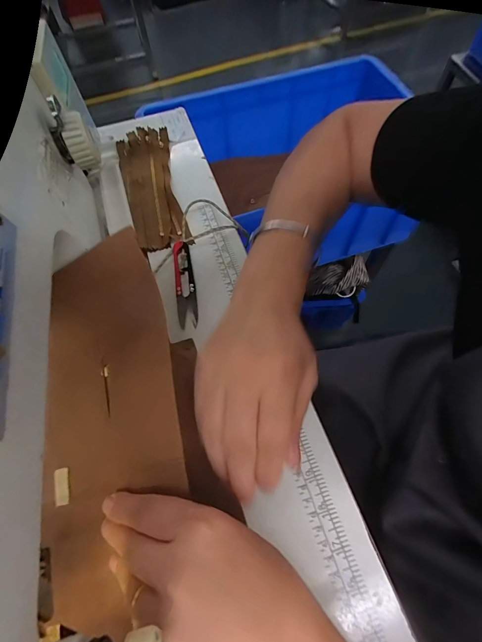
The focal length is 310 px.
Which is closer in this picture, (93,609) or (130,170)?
(93,609)

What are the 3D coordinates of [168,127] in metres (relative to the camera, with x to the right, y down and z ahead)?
(-0.107, -0.286, 0.462)

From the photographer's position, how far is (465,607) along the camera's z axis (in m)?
0.327

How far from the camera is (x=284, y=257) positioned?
0.248 metres

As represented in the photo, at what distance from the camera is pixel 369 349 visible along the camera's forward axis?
491mm

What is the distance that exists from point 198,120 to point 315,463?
28.41 inches

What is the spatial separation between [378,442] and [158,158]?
492 mm

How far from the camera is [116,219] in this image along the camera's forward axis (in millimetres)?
304

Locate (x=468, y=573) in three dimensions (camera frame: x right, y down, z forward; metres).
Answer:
(0.245, 0.273, 0.338)

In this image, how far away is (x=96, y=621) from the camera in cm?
22.8

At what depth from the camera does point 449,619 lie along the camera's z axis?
326 mm

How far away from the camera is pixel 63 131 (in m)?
0.242

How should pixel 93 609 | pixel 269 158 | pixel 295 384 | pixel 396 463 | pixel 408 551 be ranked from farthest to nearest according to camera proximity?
pixel 269 158
pixel 396 463
pixel 408 551
pixel 93 609
pixel 295 384

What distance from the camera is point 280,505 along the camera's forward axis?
25.5cm

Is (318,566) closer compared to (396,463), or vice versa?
(318,566)

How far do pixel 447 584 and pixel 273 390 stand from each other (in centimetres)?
36.0

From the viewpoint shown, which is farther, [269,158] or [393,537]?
[269,158]

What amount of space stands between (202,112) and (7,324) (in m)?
0.699

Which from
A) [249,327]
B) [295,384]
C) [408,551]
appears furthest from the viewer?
[408,551]

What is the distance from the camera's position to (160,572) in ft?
0.507

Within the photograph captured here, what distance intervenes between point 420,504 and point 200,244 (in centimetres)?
41.3

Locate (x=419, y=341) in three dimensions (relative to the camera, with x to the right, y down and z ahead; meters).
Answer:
(0.275, 0.032, 0.482)

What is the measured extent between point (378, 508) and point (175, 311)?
0.346m
